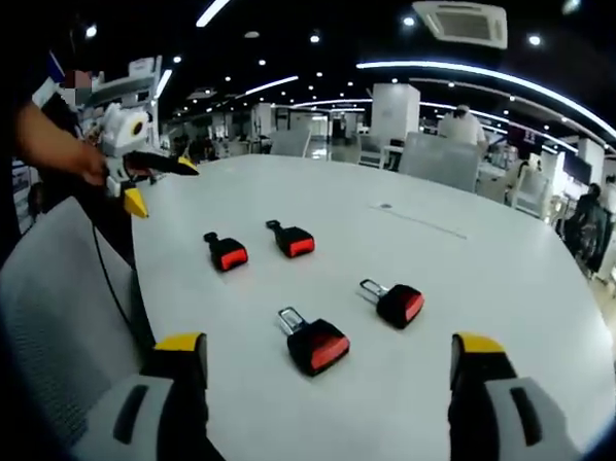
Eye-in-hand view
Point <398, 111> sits 164.2 in from the camera.
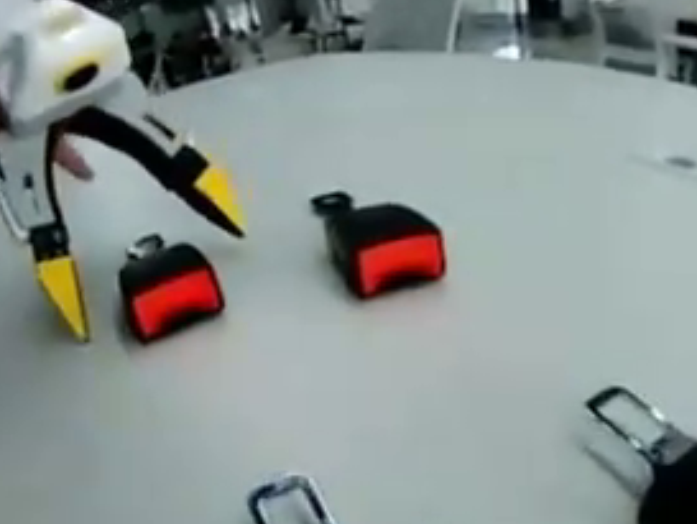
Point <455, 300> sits 10.2 in from the camera.
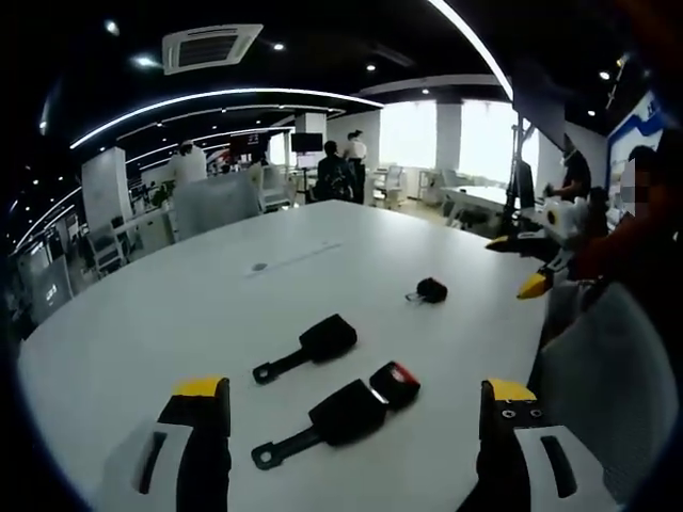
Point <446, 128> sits 152.3 in from the camera.
